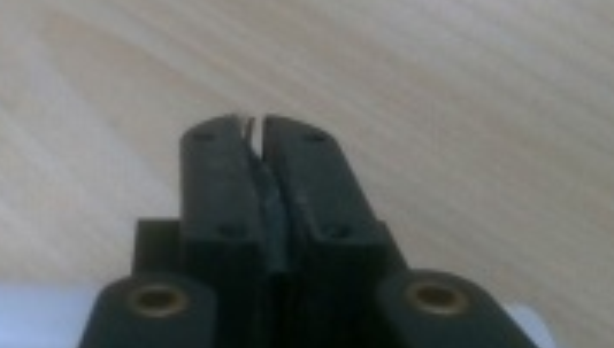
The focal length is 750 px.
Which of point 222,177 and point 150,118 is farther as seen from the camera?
point 150,118

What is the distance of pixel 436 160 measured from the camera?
6.13 inches

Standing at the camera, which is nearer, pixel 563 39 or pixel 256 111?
pixel 256 111

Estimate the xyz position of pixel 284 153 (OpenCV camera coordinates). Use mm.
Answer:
(-3, -3, 95)

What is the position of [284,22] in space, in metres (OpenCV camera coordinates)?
(-0.005, -0.033, 0.163)

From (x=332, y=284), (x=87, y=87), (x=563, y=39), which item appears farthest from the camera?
(x=563, y=39)

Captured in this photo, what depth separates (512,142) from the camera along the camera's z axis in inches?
6.33

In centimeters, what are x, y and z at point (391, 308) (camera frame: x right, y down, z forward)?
(0.8, 1.3, 7.3)

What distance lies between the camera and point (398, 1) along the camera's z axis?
171mm

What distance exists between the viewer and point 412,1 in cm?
17.2

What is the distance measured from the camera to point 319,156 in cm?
9.5

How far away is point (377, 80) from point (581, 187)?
4.5 cm

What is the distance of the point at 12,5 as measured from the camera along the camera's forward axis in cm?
15.2

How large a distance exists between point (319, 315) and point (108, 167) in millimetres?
75

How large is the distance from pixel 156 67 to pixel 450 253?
6.8 cm

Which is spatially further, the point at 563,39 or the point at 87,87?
the point at 563,39

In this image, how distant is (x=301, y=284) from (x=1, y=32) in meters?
0.102

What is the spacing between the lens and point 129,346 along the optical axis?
64 millimetres

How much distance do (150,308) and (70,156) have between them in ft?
0.254

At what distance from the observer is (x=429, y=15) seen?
0.561 ft

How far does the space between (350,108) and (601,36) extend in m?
0.062

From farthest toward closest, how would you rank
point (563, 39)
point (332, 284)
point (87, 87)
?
point (563, 39) → point (87, 87) → point (332, 284)

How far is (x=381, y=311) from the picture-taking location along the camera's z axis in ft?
0.242
